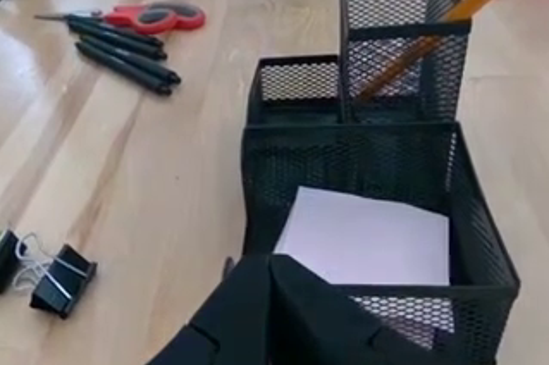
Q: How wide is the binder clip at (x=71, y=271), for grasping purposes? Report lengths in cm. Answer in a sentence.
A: Measured across, the binder clip at (x=71, y=271) comes to 2.2 cm.
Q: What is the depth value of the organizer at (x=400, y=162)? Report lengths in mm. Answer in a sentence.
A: The estimated depth of the organizer at (x=400, y=162) from the camera is 278 mm.
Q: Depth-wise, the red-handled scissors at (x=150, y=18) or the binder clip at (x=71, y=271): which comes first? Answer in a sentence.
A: Between the red-handled scissors at (x=150, y=18) and the binder clip at (x=71, y=271), the one closer to the camera is the binder clip.
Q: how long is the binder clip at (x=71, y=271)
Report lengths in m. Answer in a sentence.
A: End to end, the binder clip at (x=71, y=271) spans about 0.034 m.
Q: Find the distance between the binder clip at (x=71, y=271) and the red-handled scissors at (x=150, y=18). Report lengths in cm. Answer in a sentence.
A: Measured in 3D, the distance from the binder clip at (x=71, y=271) to the red-handled scissors at (x=150, y=18) is 31.4 cm.
